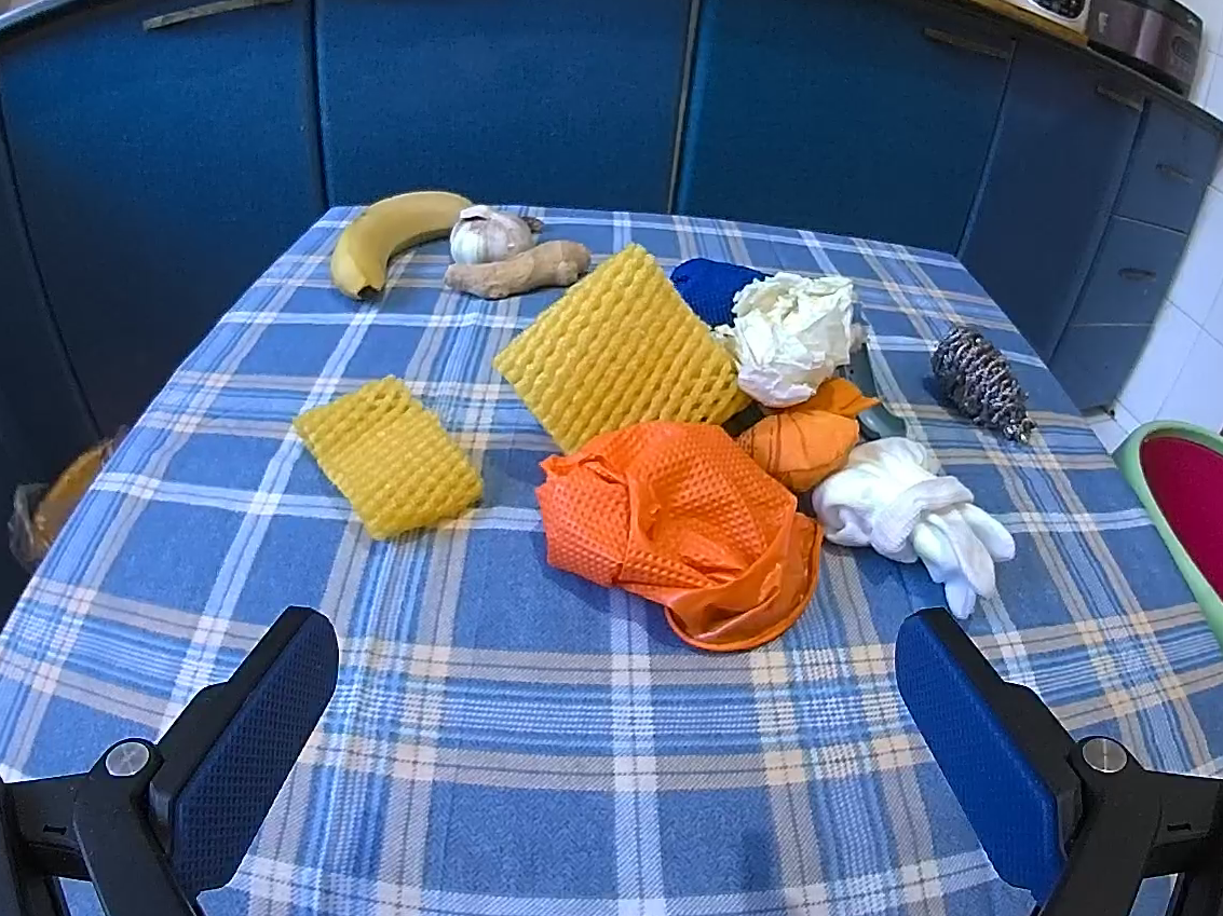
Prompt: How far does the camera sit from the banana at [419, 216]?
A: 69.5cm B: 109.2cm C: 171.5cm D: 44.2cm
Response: D

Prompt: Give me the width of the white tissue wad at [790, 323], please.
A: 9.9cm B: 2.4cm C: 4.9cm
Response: C

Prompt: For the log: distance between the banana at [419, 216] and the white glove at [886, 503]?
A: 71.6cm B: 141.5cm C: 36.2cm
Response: C

